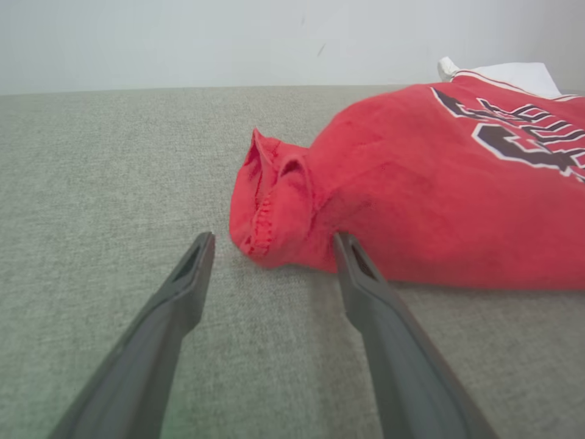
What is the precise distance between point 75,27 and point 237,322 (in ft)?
1.370

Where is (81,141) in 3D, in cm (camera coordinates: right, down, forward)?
(-12.3, -4.6, 16.1)

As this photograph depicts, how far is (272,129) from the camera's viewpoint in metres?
0.200

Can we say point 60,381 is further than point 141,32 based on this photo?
No

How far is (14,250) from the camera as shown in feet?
0.336

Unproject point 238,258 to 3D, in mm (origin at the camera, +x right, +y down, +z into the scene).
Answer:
(-22, 16, 117)

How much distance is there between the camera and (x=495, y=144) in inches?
6.44

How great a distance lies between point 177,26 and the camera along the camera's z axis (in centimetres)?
35.8

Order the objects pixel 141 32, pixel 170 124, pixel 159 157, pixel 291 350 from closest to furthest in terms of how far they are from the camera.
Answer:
1. pixel 291 350
2. pixel 159 157
3. pixel 170 124
4. pixel 141 32

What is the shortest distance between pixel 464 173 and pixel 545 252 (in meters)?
0.047

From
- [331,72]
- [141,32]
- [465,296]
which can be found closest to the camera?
[465,296]

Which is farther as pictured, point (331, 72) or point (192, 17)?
point (331, 72)

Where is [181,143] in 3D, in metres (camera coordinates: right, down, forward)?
(-0.066, -0.045, 0.171)

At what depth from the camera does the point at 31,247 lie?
10.5cm

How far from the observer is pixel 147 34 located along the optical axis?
1.155ft

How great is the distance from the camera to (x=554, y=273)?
0.413 ft

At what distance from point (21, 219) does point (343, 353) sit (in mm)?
141

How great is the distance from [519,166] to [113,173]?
20.2cm

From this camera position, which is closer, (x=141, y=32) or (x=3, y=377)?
(x=3, y=377)

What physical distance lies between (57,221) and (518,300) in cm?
19.8

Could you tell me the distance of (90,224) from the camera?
11.7 cm

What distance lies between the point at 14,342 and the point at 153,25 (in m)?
0.394

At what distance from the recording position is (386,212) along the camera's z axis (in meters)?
0.113
